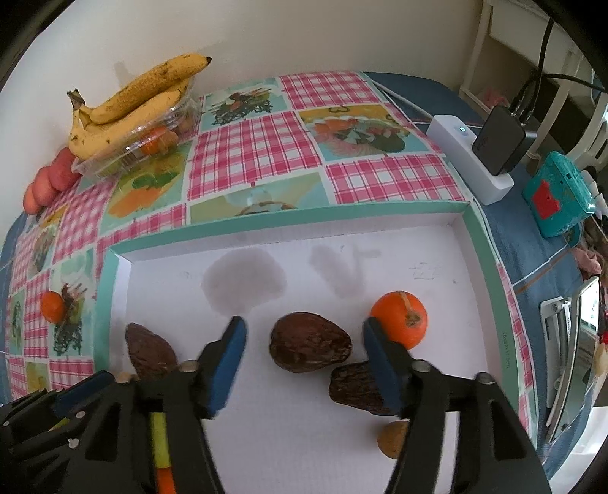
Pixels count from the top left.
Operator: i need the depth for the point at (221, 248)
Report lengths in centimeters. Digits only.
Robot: 16.4
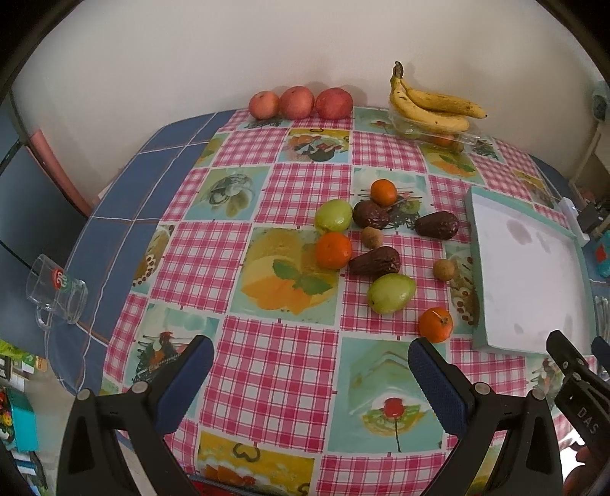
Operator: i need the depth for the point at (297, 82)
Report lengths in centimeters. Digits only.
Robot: 41.8
